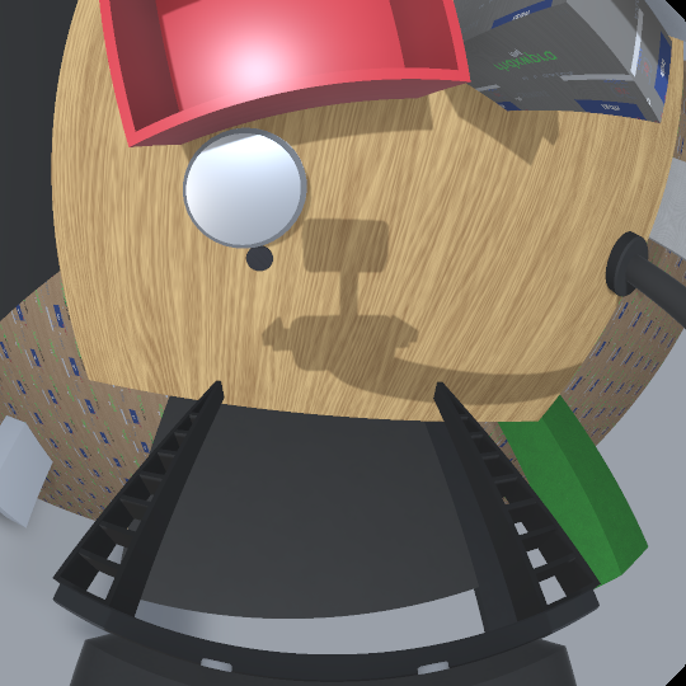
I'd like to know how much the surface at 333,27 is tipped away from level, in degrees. 0
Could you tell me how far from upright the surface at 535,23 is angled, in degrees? 0
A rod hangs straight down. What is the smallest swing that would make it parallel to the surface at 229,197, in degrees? 90
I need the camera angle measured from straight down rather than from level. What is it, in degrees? 37
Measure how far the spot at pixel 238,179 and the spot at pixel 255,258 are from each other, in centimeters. 7.6
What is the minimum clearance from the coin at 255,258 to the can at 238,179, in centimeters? 0.8
